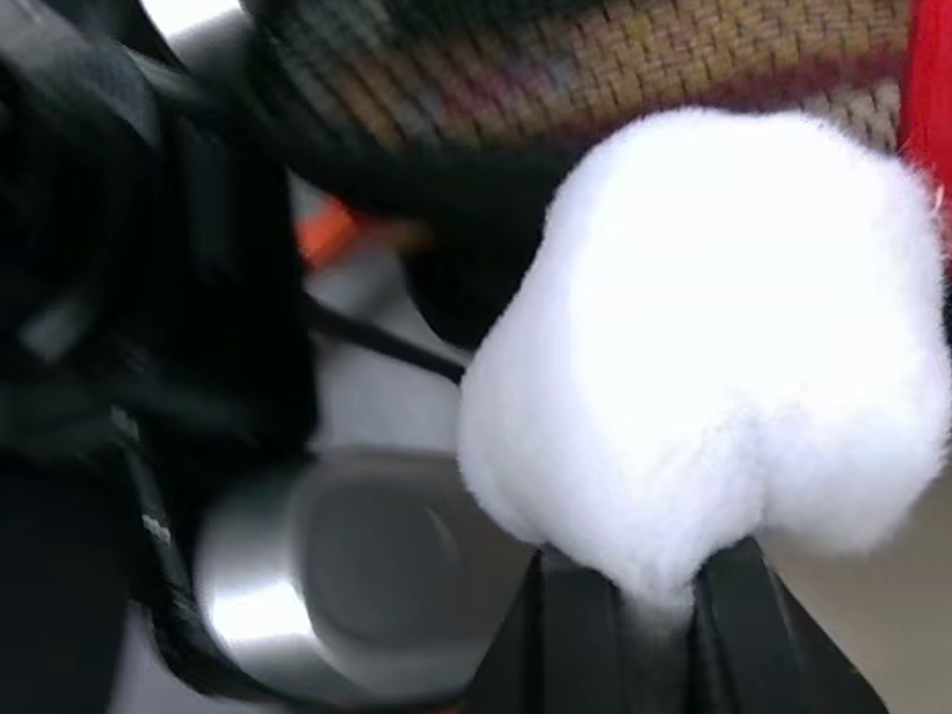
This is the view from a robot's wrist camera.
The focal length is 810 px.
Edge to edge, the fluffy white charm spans 5 cm.
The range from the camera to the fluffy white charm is 8 cm.
